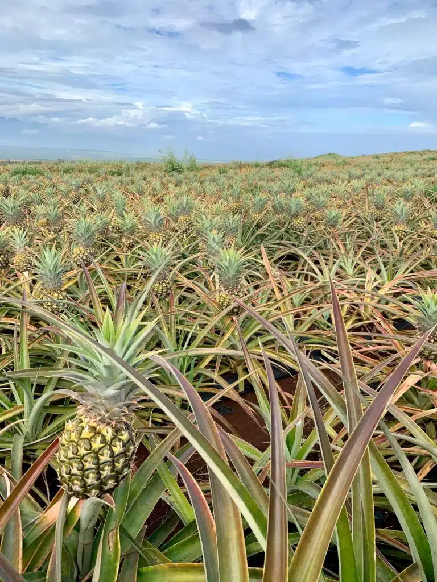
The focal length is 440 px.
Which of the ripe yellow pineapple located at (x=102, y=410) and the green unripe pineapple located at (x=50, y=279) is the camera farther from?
The green unripe pineapple.
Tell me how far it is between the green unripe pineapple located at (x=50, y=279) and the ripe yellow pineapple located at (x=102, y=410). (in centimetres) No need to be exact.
It's about 106 centimetres.
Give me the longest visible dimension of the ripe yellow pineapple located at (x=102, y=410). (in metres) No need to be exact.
It's 0.36 metres long.
